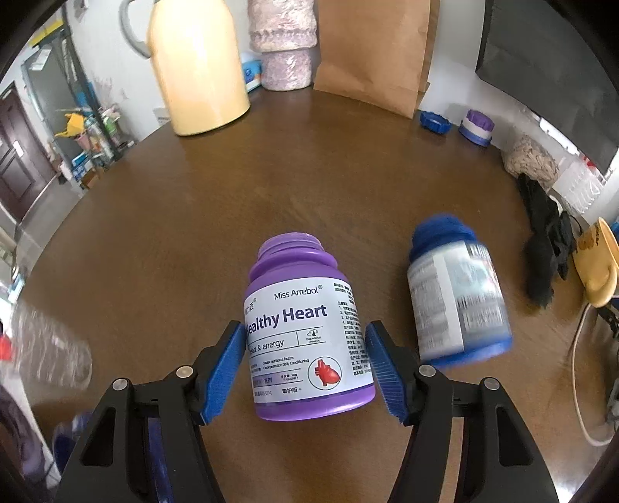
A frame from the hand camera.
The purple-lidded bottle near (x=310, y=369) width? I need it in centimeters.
5.4 cm.
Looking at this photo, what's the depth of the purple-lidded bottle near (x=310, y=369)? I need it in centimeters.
8.9 cm.
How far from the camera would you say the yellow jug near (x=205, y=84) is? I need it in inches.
9.6 in.
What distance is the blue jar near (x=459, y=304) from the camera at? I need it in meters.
0.104 m.
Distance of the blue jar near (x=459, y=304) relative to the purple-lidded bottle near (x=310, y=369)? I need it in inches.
3.2 in.
